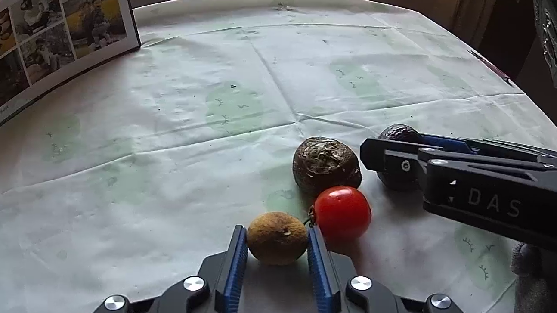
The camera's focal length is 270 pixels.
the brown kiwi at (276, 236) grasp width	3 cm
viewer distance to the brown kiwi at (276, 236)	11 cm
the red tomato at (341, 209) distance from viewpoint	12 cm
